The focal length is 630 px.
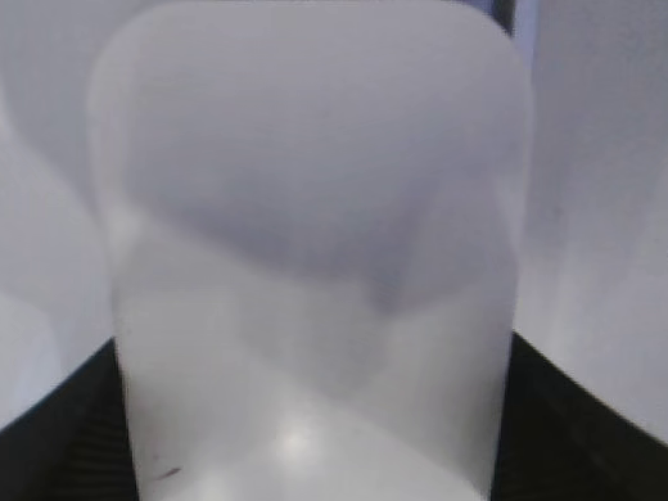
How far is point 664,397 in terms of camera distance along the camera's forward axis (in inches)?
7.45

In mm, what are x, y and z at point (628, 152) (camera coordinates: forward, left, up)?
(146, -68, 23)

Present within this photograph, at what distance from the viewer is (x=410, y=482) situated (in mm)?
105

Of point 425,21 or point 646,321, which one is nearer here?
point 425,21

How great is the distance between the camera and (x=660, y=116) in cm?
14.3

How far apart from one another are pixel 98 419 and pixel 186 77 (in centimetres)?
4.8

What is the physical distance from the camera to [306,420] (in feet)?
0.329

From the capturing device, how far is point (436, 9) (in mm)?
85

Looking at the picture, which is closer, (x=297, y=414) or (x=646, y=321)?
(x=297, y=414)

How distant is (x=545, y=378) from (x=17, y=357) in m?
0.115

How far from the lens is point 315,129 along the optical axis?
86mm

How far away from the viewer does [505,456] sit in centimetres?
10.3

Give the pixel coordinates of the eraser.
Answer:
(311, 240)

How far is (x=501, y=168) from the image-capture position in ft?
0.296

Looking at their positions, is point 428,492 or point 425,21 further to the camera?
point 428,492

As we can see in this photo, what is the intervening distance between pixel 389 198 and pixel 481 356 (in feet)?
0.098

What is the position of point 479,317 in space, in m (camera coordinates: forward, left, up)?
(0.097, -0.022, -0.010)

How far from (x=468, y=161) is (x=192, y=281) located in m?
0.043
